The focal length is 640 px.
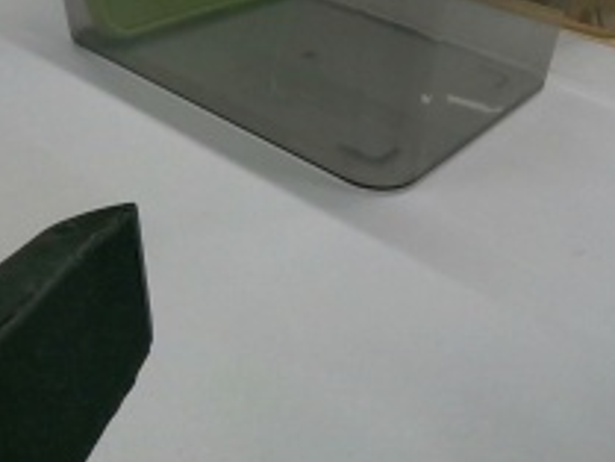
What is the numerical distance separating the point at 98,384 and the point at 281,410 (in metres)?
0.101

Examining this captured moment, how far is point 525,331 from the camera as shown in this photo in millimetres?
201

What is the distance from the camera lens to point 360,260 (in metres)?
0.225

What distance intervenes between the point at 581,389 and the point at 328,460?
7.7cm

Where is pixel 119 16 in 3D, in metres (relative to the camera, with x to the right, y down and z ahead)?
(-0.090, -0.104, 0.315)

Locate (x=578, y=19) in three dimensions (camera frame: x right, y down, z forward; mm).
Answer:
(181, -141, 401)

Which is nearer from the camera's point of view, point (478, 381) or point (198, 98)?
point (478, 381)

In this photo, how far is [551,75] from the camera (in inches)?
13.91

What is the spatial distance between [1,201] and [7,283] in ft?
0.628

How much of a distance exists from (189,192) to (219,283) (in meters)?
0.052

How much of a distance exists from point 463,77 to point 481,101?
0.097 feet

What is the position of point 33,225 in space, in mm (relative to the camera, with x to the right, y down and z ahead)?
(-95, -3, 236)

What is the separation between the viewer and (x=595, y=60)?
373 mm

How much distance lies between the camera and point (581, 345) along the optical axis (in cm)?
19.6

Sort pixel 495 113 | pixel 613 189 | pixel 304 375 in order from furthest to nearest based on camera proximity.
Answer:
pixel 495 113 > pixel 613 189 > pixel 304 375

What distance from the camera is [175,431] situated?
0.567ft

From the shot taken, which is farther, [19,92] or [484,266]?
[19,92]

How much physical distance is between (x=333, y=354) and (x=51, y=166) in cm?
14.4

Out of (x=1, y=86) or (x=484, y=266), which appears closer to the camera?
(x=484, y=266)

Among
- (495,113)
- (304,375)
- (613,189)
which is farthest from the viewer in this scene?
(495,113)

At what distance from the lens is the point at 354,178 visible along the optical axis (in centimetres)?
25.8

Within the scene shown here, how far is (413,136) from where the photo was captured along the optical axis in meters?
0.246

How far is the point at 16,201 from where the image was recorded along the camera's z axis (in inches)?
9.69
